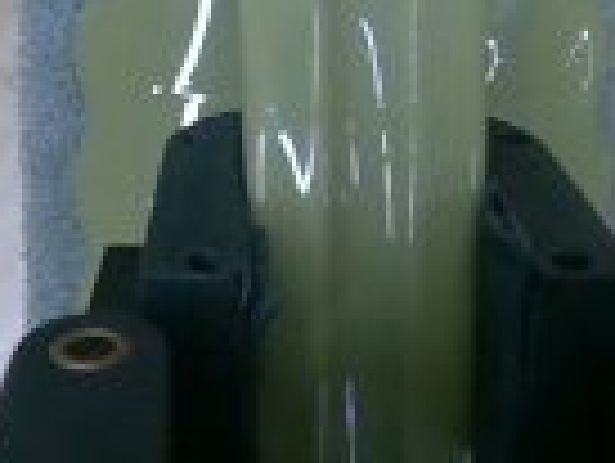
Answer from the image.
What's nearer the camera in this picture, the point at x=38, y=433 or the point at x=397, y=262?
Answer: the point at x=38, y=433
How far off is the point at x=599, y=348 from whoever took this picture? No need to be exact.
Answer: 8cm
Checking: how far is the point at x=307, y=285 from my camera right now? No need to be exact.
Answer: 9cm
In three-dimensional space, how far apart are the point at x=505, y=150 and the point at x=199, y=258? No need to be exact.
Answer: 3cm
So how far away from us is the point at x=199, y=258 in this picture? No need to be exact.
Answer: 8cm
